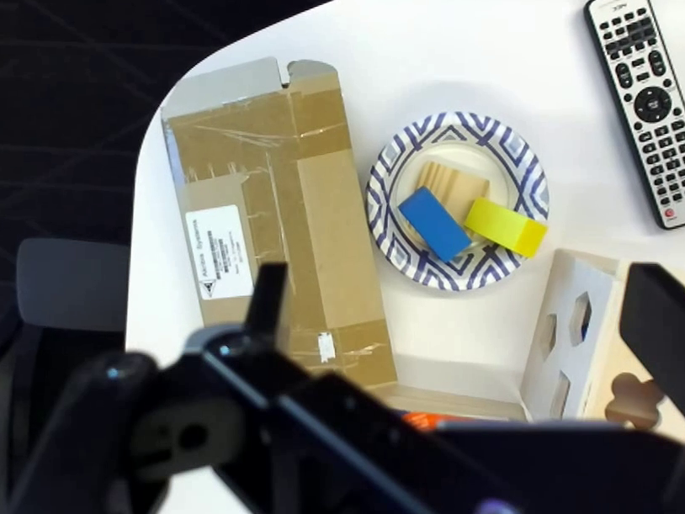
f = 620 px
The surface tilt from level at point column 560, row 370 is 90 deg.
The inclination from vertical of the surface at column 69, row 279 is 89 deg.
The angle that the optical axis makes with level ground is 79 deg.
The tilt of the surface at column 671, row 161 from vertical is 90 deg.
